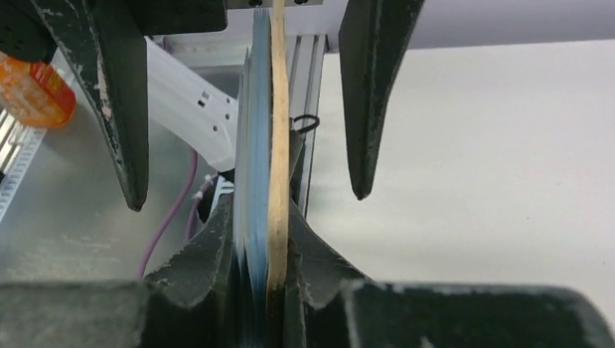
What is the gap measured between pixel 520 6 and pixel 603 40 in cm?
11.8

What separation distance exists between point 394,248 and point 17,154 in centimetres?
62.5

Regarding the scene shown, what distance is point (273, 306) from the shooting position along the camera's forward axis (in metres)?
0.096

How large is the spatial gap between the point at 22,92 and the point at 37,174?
0.132 meters

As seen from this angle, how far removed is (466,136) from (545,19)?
0.240 metres

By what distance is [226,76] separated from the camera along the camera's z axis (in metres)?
0.699

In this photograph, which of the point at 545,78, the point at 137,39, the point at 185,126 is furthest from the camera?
the point at 545,78

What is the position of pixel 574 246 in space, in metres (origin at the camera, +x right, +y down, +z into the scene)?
(0.283, 0.076, 0.492)

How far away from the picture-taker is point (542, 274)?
48.1cm

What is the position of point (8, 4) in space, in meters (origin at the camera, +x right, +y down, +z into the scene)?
(-0.221, -0.125, 0.289)

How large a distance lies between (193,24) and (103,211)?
1.640 feet

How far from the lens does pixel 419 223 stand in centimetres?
52.7

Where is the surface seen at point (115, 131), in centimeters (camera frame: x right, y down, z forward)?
(-6.5, -1.4, 14.0)

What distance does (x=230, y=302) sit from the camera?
0.085 meters

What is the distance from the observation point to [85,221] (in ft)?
1.942

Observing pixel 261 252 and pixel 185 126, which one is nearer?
pixel 261 252

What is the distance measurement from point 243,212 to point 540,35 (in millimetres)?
715

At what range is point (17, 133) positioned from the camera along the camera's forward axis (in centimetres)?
70.1

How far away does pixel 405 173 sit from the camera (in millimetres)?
565

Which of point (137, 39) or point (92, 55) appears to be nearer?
point (92, 55)

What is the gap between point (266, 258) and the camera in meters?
0.098

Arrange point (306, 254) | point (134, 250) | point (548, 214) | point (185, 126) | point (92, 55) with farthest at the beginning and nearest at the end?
point (134, 250) > point (548, 214) > point (185, 126) > point (92, 55) > point (306, 254)

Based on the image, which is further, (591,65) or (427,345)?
(591,65)
